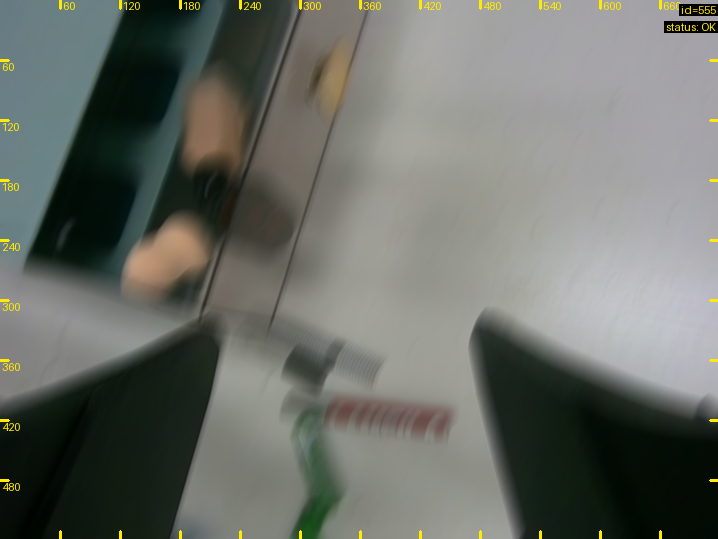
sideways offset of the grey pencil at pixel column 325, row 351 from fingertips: 2.2 centimetres to the left
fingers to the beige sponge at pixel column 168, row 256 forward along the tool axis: 10.8 centimetres
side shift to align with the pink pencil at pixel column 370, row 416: 1.2 centimetres to the right
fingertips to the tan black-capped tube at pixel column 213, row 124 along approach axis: 19.3 centimetres
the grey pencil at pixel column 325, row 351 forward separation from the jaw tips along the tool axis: 9.9 centimetres
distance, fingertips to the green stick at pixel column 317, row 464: 22.0 centimetres
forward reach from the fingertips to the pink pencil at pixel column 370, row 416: 4.8 centimetres
